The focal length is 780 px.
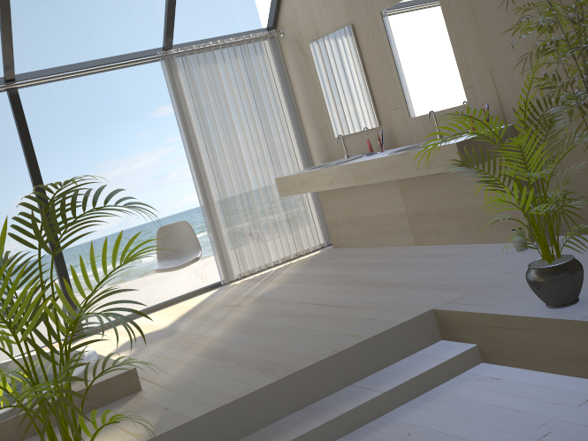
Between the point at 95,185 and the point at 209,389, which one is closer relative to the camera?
the point at 209,389

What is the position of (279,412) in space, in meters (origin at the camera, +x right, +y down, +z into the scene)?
(-0.07, 0.89, 3.77)

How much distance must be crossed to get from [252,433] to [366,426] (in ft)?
1.70

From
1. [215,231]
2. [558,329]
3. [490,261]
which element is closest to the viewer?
[558,329]

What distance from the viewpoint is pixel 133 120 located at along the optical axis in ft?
54.6

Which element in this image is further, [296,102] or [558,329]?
[296,102]

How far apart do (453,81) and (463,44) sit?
304mm

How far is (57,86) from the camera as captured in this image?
53.0ft

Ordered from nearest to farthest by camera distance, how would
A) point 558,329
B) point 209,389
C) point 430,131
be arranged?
point 558,329 < point 209,389 < point 430,131

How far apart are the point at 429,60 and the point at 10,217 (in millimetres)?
12249

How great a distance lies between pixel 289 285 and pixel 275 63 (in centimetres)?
223

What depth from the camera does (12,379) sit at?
2419 millimetres

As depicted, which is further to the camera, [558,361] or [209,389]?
[209,389]

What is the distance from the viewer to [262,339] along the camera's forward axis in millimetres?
4630

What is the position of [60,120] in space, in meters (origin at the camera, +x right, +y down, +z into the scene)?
(-4.88, -2.08, 16.20)

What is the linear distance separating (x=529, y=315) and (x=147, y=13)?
14533 mm

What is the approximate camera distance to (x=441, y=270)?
510 centimetres

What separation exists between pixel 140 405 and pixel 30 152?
2.90 metres

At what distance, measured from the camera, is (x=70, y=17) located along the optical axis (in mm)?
16215

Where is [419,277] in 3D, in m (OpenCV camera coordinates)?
(0.81, 0.36, 5.10)

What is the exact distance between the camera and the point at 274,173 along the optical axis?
7083mm

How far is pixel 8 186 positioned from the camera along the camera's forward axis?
1582cm

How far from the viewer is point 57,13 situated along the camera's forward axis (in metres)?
16.1
